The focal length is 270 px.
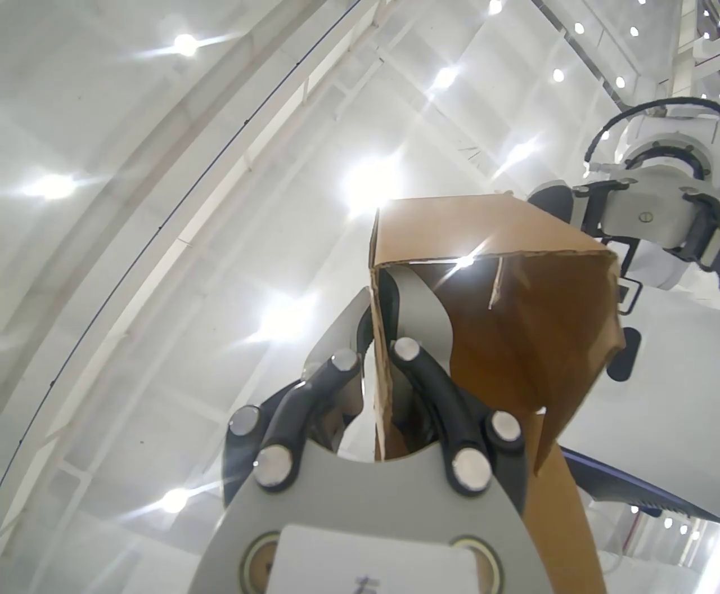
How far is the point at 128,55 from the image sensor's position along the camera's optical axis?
2712mm

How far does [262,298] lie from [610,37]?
728.9 centimetres

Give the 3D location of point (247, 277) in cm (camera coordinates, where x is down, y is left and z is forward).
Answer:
(-9.1, 183.8, 414.2)

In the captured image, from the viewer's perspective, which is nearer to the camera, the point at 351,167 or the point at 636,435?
the point at 636,435

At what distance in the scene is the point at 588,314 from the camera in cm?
10.2

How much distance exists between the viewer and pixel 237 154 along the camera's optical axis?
3822 mm

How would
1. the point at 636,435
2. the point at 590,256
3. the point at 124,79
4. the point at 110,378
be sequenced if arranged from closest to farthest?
the point at 590,256, the point at 636,435, the point at 124,79, the point at 110,378

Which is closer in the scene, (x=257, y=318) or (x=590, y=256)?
(x=590, y=256)

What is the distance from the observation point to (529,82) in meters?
4.22

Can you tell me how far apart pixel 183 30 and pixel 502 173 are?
187.94 inches

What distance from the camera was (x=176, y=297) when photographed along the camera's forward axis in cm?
409.7

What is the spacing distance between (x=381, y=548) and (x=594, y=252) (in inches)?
4.15

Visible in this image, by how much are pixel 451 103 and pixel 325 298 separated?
11.958ft

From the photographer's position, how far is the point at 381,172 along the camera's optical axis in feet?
13.82

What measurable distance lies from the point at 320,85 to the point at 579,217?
517.0 centimetres

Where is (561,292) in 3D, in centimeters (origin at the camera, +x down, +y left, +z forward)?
(0.4, -8.7, 11.8)

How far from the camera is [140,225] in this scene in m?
3.66

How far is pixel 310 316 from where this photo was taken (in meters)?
4.14

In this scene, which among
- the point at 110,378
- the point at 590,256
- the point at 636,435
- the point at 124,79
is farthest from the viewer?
the point at 110,378

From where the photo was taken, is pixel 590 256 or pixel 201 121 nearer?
pixel 590 256

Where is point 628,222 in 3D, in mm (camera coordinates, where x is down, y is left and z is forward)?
(-48, -210, 206)

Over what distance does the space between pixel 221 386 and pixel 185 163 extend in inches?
134.23

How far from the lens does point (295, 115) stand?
13.865 ft
